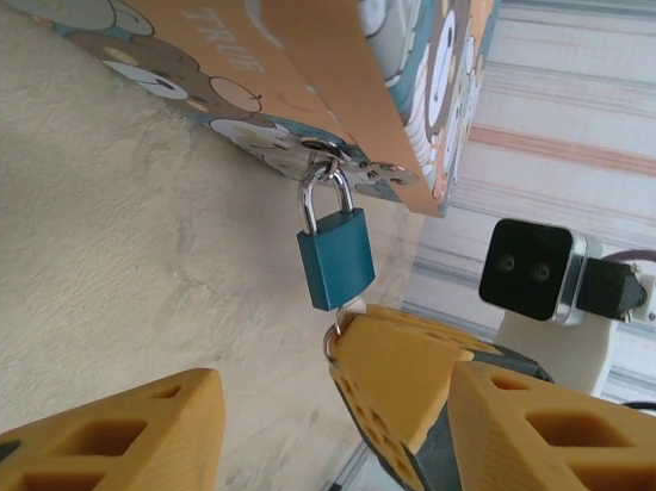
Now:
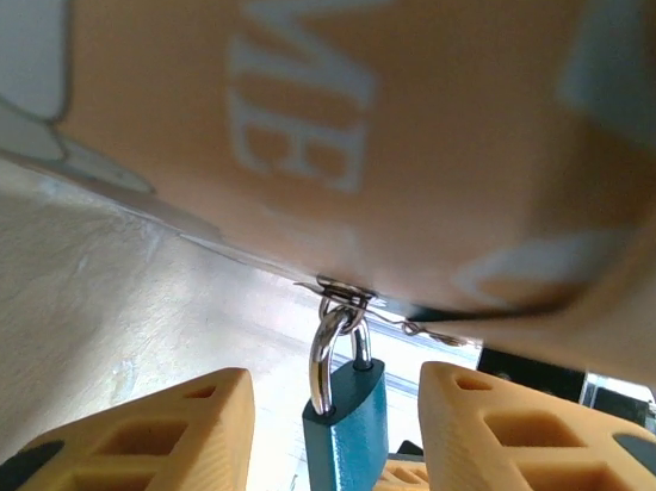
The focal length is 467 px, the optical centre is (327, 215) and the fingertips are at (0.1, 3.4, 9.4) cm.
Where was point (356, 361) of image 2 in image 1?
[342, 209]
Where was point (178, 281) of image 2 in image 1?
[219, 172]
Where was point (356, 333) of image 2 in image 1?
[336, 181]
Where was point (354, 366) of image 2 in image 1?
[341, 212]
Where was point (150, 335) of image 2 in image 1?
[200, 208]
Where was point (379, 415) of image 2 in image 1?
[360, 242]
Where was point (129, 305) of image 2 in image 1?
[181, 179]
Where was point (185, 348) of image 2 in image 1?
[233, 229]
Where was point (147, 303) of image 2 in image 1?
[195, 181]
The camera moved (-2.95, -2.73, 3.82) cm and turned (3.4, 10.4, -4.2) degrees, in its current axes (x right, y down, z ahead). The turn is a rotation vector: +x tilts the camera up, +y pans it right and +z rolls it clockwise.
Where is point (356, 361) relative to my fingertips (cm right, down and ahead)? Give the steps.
Same point in image 1: (342, 209)
Lens distortion: small
With the camera's turn undone = (342, 209) rotated by (-3.4, -10.4, 4.2) degrees = (256, 235)
Disparity in y = 235 − 361 = -126 px
Pixels from centre = 235 − 215 = 20 px
Depth = (focal length × move down − pixels from centre × move ahead) / disparity = (467 × (-2.73) − 20 × 3.82) / (-126) = (-1274.91 − 76.4) / (-126) = -1351.31 / (-126) = 10.7 cm
Right of the camera = (x − centre x) × depth / focal length = (356 − 327) × 10.7 / 467 = 0.7 cm
Down from the camera = (y − centre y) × depth / focal length = (361 − 215) × 10.7 / 467 = 3.3 cm
Offset = (right, down, depth) − fingertips = (0.7, 3.3, 10.7) − (0.1, 3.4, 9.4) = (0.6, -0.1, 1.3) cm
Would the fingertips close on that exact spot? maybe
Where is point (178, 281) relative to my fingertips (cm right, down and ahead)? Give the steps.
Same point in image 1: (219, 172)
Lens distortion: small
With the camera's turn undone = (219, 172) rotated by (-3.4, -10.4, 4.2) degrees = (128, 187)
Disparity in y = 187 − 281 = -94 px
Pixels from centre = 187 − 215 = -28 px
Depth = (focal length × move down − pixels from centre × move ahead) / disparity = (467 × (-2.73) − (-28) × 3.82) / (-94) = (-1274.91 − (-106.96)) / (-94) = -1167.95 / (-94) = 12.4 cm
Right of the camera = (x − centre x) × depth / focal length = (178 − 327) × 12.4 / 467 = -4.0 cm
Down from the camera = (y − centre y) × depth / focal length = (281 − 215) × 12.4 / 467 = 1.8 cm
Offset = (right, down, depth) − fingertips = (-4.0, 1.8, 12.4) − (0.1, 3.4, 9.4) = (-4.1, -1.6, 3.0) cm
Would the fingertips close on that exact spot? no
